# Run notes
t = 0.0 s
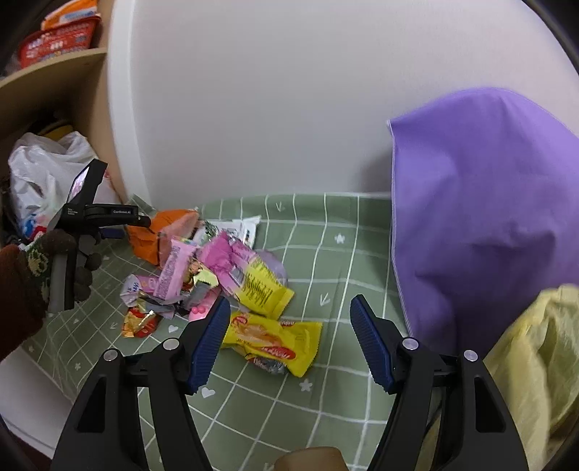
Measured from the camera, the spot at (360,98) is 24.1 centimeters away.
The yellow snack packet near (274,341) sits 21.0 centimeters from the camera.
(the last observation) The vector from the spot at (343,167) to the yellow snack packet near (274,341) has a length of 24.4 centimeters.
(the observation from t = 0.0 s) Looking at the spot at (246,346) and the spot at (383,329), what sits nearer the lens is the spot at (383,329).
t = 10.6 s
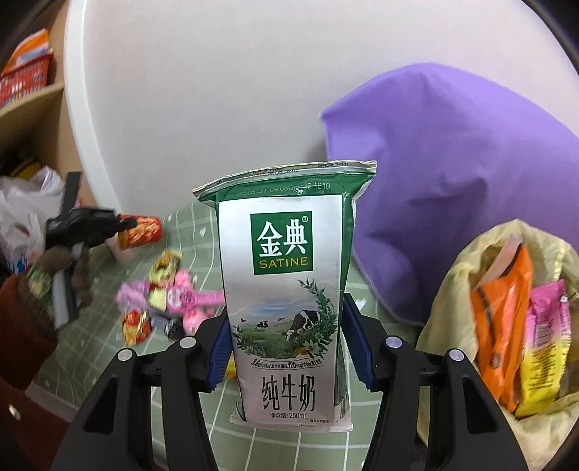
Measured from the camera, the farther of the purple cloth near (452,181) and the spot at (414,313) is the spot at (414,313).
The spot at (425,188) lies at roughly 22.9 centimeters from the camera.
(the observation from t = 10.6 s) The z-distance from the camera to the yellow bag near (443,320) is 12.9 centimeters.
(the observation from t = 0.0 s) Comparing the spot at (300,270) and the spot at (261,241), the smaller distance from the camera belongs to the spot at (300,270).
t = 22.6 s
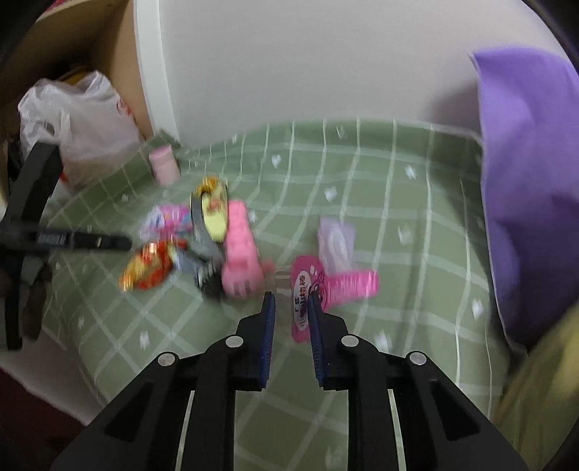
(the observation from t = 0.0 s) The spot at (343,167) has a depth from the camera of 30.3 centimeters.
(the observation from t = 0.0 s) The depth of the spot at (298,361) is 19.0 centimeters.
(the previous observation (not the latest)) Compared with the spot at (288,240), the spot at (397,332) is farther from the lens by 14.6 centimeters.
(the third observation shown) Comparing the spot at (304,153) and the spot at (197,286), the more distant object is the spot at (304,153).
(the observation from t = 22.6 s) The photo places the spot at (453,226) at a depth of 17.4 centimeters.
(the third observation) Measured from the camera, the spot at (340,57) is 20.7 centimeters away.
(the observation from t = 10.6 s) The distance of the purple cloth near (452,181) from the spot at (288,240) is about 23.5 centimeters.
